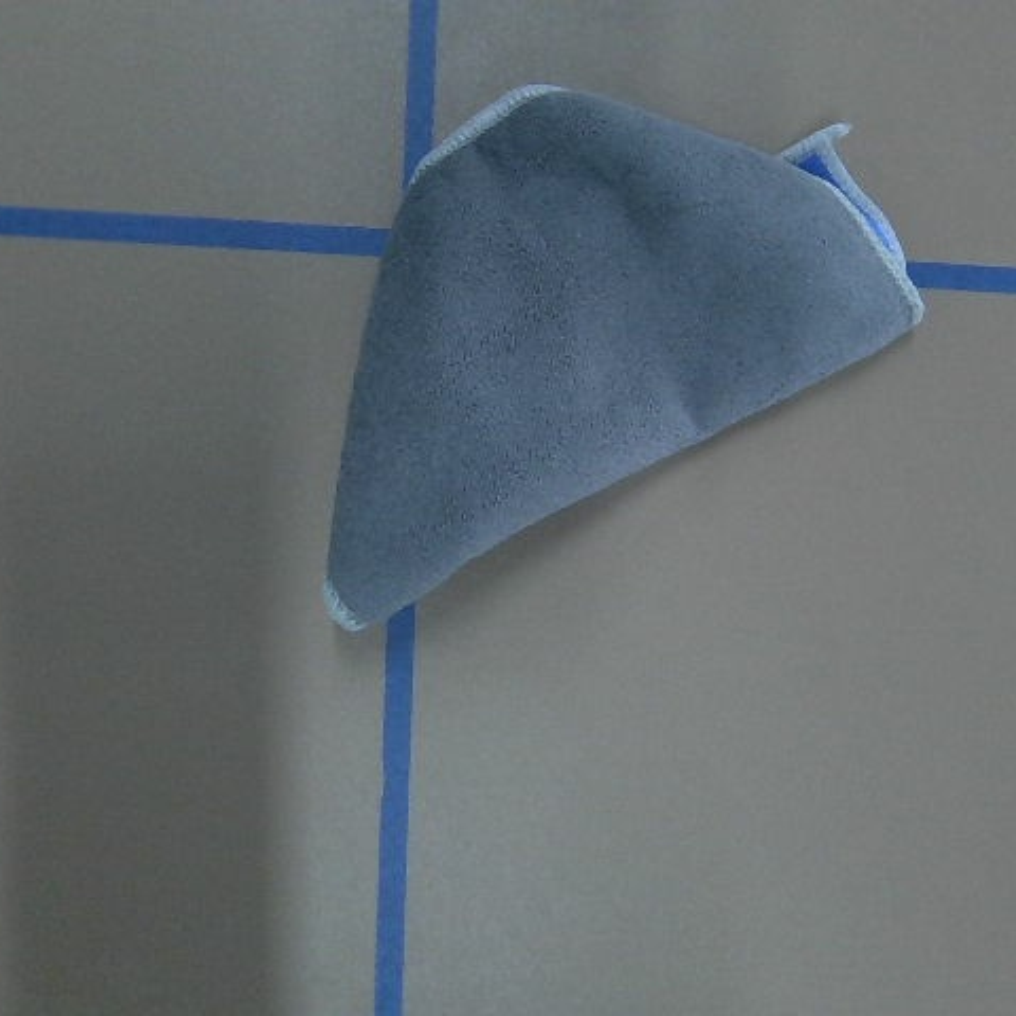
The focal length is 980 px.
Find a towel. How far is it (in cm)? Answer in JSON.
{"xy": [600, 360], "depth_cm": 34.8}
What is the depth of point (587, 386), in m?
0.35
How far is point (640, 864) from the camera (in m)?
0.36
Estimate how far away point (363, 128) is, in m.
0.35
